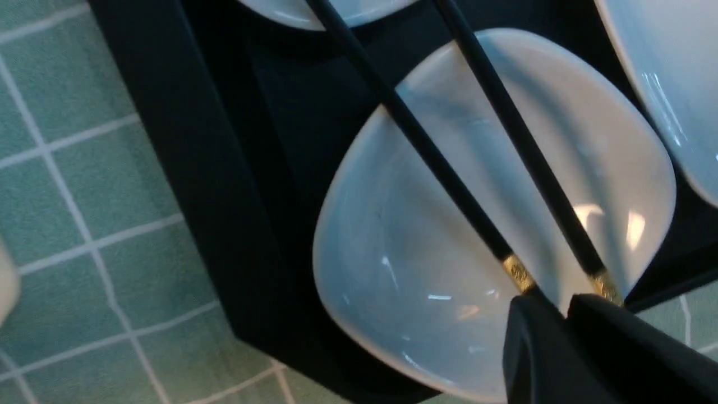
> When you look at this photo, can you tell me which of the two, the point at (651, 147) or the point at (205, 83), is positioned farther away from the camera that took it?
(A) the point at (651, 147)
(B) the point at (205, 83)
A
> Distance of the point at (45, 160) relative to the point at (651, 147)?
(A) 15.0 cm
(B) 6.6 cm
(C) 9.9 cm
(D) 22.6 cm
D
> So how far away from us is the point at (315, 385) in this picture?
(A) 22.8 cm
(B) 14.7 cm
A
